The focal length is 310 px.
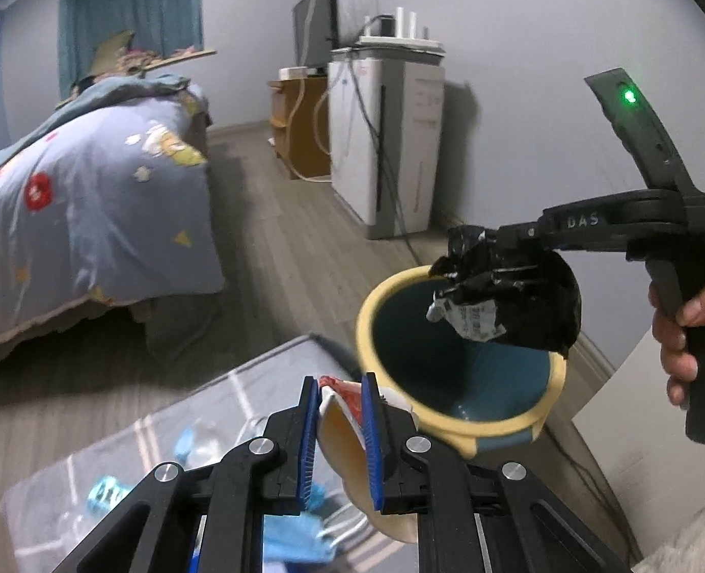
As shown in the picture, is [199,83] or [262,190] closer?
[262,190]

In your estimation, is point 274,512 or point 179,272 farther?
point 179,272

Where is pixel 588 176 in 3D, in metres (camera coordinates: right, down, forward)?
(0.499, -0.244, 0.496)

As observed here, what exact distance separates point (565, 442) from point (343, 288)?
2.125ft

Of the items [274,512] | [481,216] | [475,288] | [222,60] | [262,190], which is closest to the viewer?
[274,512]

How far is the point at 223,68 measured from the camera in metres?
2.185

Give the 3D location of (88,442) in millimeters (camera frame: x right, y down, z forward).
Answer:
(-558, 318, 422)

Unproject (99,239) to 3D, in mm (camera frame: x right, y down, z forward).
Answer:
(-434, -90, 408)

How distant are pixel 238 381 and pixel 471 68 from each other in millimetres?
945

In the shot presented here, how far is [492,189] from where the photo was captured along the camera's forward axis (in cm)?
79.5

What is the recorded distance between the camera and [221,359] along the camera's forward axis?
0.629 meters

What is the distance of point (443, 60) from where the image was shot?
774 mm

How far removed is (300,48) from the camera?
56.18 inches

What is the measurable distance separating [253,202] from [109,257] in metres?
0.879

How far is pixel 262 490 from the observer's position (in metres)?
0.062

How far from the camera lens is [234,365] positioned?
24.29 inches

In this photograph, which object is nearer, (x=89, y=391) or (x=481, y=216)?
(x=89, y=391)

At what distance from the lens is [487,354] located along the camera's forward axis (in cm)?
46.9

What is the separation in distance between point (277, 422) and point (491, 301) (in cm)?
17.4

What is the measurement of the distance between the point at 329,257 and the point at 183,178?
53.3 centimetres

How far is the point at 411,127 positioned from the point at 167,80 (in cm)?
77.5

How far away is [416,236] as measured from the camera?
103.5 centimetres

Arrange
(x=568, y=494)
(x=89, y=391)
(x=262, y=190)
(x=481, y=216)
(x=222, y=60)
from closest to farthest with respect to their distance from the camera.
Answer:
(x=568, y=494) → (x=89, y=391) → (x=481, y=216) → (x=262, y=190) → (x=222, y=60)
